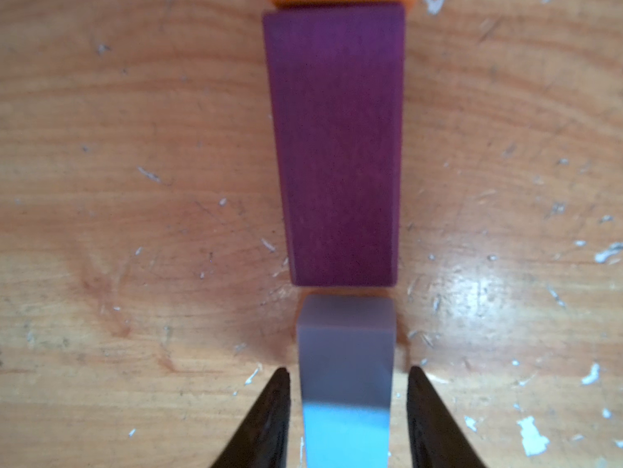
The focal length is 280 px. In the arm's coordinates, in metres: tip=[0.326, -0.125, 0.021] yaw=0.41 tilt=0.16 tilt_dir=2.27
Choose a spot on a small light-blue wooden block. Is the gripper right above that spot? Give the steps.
Small light-blue wooden block: pixel (345, 350)
Where the gripper would land: (347, 381)
Offset right in the picture: about 0.000 m
Offset up in the picture: about 0.021 m
Picture right, in the arm's axes = (cos(yaw), sin(yaw)) = (cos(0.41), sin(0.41)) = (0.917, 0.399)
Picture up, in the arm's axes = (-sin(yaw), cos(yaw)) = (-0.399, 0.917)
Move = offset right * picture right + offset up * picture up = 0.000 * (0.917, 0.399) + 0.021 * (-0.399, 0.917) = (-0.008, 0.019) m
Goal = tip + move = (0.326, -0.125) + (-0.008, 0.019) = (0.318, -0.106) m
Distance to move = sqrt((-0.008)^2 + 0.019^2) = 0.021 m
Lined up (within 0.02 m)? 0.021 >= 0.02, so no
